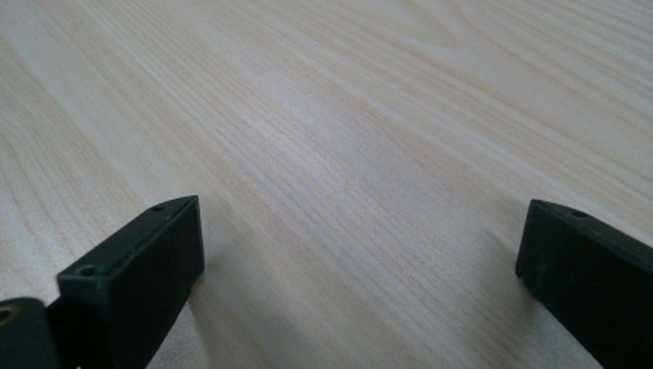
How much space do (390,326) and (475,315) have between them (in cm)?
2.3

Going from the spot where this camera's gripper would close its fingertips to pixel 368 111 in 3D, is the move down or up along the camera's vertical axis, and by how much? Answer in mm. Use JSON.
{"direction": "up", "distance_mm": 35}

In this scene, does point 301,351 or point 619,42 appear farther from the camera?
point 619,42

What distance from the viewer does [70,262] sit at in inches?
3.82

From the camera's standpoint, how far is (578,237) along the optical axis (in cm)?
6.8

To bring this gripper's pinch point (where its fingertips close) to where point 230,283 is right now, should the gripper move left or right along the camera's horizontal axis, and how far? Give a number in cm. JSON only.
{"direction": "left", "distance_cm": 3.6}

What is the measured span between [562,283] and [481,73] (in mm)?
88

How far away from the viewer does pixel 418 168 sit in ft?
0.366

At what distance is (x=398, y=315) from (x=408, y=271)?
0.013 m

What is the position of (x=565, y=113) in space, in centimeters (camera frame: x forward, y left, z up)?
(12.2, -8.9, 2.7)

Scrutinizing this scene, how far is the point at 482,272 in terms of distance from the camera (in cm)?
9.6

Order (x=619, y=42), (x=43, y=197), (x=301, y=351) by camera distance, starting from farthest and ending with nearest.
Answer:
(x=619, y=42) > (x=43, y=197) > (x=301, y=351)

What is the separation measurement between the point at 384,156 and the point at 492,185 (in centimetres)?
3.6

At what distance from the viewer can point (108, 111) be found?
12.3 centimetres

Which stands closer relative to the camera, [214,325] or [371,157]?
[214,325]

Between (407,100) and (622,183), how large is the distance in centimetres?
7.5

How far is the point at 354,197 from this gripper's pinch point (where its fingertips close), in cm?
0.7

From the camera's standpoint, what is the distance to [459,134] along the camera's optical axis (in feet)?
0.386

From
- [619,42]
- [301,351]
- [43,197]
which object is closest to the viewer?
[301,351]

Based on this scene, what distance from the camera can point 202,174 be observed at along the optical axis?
111 mm

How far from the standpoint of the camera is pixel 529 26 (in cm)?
14.3

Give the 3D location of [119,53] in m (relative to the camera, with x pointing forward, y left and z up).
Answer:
(0.137, 0.085, 0.055)

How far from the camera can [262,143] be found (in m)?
0.116

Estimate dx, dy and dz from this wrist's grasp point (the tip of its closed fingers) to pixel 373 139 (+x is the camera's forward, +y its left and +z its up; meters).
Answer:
(0.004, -0.008, 0.024)

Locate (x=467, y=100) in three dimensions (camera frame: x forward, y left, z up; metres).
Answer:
(0.125, -0.053, 0.032)

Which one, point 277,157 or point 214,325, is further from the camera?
point 277,157

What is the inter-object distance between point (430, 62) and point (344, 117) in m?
0.045
